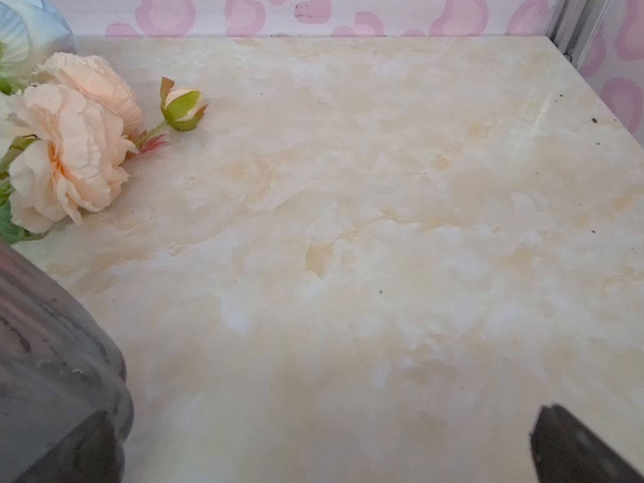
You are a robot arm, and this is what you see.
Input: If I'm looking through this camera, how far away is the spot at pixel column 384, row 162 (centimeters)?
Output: 28.2 cm
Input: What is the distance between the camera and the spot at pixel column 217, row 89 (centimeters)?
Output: 32.9 cm
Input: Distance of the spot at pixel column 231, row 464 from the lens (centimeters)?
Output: 17.5 cm
